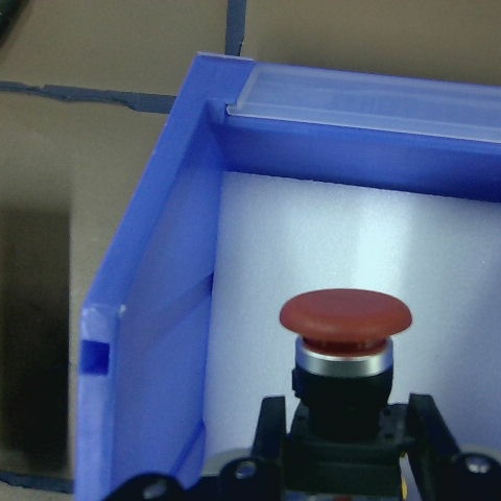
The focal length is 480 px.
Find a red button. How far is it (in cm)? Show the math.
Location: (337, 320)
Edges: (281, 321), (410, 321)
Span in pixels = 410 - 281 = 129 px
Real span ≈ 3.8 cm
Depth = focal length · real span / span in pixels = 480 · 3.8 / 129 = 14.1 cm
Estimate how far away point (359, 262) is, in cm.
24.3
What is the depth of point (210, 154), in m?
0.210
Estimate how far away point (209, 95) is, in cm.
20.1
